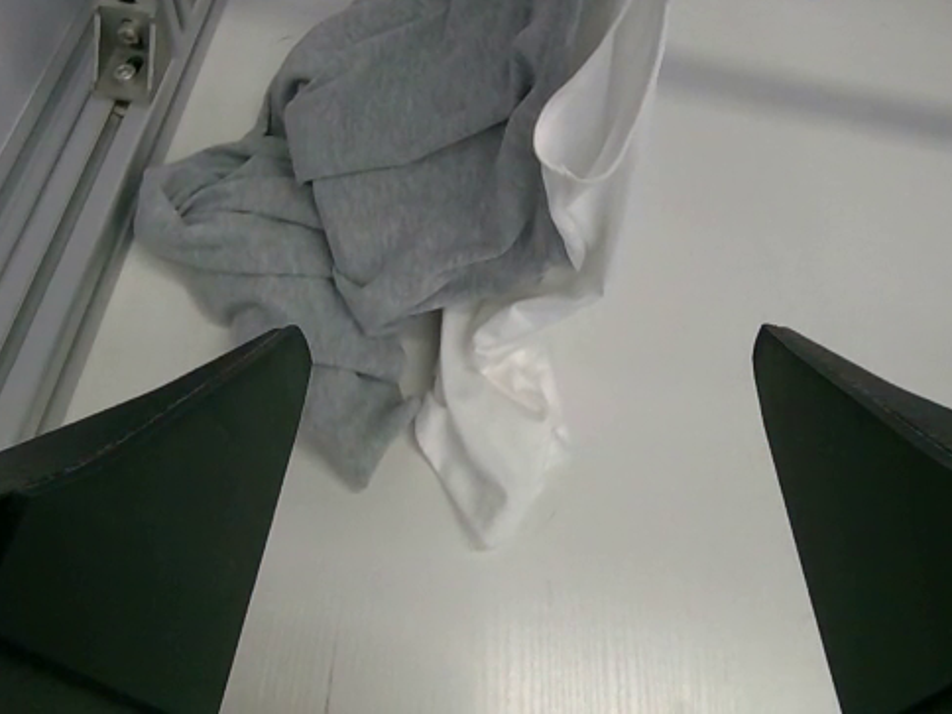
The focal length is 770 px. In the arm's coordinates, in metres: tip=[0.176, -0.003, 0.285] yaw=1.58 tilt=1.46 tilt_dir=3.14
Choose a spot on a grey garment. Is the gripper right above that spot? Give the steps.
Grey garment: at (404, 105)
Where the gripper would land: (444, 588)
Error right in the image ≈ -0.042 m
Error up in the image ≈ 0.211 m
Image right, in the arm's axes = (cos(yaw), sin(yaw)) = (cos(1.58), sin(1.58)) = (-0.009, 1.000)
Image up, in the arm's axes = (-sin(yaw), cos(yaw)) = (-1.000, -0.009)
Move = error right × image right + error up × image up = -0.042 × (-0.009, 1.000) + 0.211 × (-1.000, -0.009) = (-0.211, -0.044) m
New position = tip + move = (0.176, -0.003) + (-0.211, -0.044) = (-0.035, -0.047) m
Length of the move = √((-0.211)² + (-0.044)²) = 0.216 m
Lined up (within 0.02 m)? 0.216 ≥ 0.02, so no
